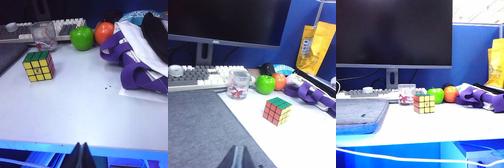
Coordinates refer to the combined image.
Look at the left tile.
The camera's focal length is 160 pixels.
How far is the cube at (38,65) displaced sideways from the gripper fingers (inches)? left: 5.4in
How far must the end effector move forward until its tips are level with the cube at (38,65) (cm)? 28.6cm
